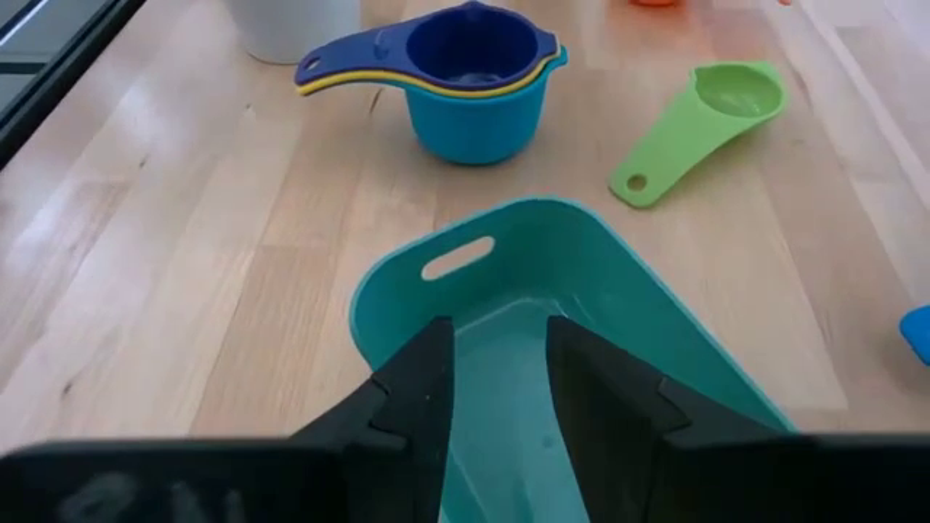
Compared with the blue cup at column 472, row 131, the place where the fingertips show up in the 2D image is lower.
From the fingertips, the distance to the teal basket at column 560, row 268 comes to 4.2 inches.
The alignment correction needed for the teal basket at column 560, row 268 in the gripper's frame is 1.2 inches right and 0.8 inches down.
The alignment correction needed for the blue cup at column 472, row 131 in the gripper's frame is 0.3 inches left and 1.3 inches up.
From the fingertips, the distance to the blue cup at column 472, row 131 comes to 6.4 inches.
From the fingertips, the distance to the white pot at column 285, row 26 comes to 12.3 inches.
